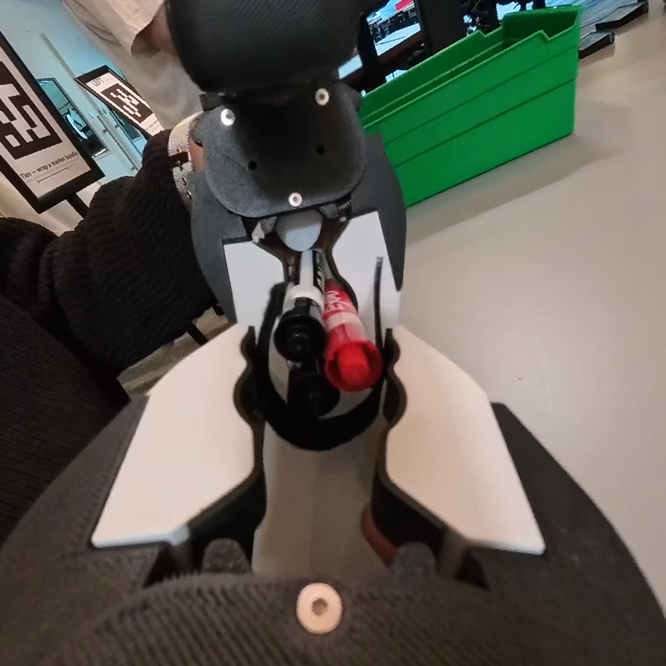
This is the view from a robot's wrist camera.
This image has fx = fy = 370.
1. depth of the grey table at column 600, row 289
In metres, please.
0.234
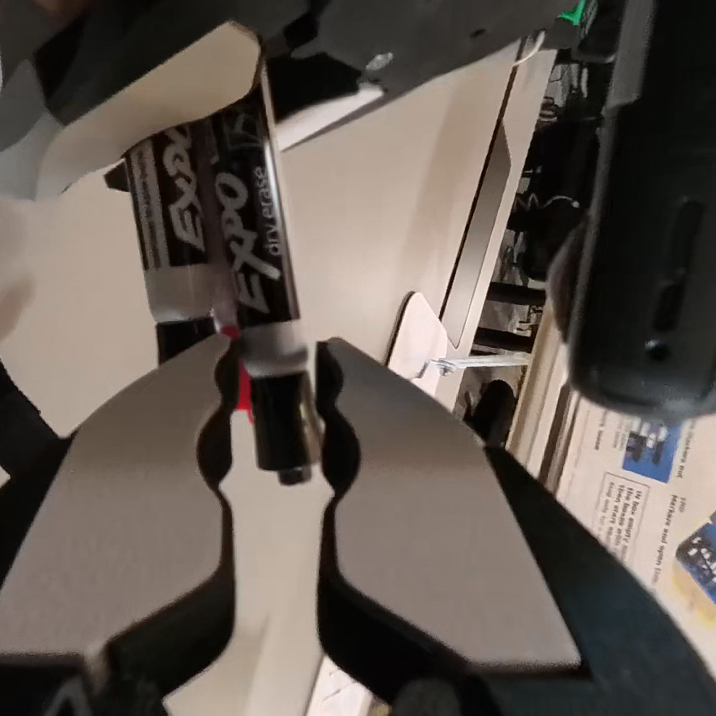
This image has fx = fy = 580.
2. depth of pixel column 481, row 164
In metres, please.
0.674
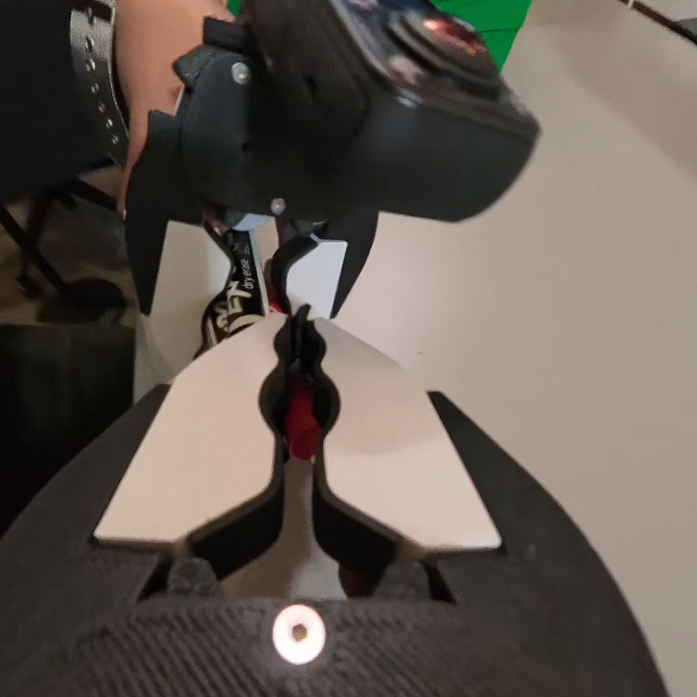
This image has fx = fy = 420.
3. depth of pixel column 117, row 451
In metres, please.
0.075
